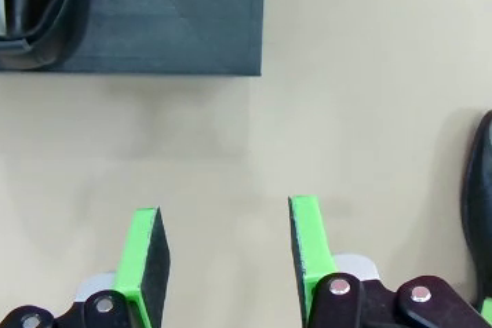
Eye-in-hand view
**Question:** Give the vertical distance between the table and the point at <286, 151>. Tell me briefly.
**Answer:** Its height is 0.0 cm.

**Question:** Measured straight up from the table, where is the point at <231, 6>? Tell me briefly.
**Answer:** Its height is 7.2 cm.

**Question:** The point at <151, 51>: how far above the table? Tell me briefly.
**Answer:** Its height is 6.4 cm.

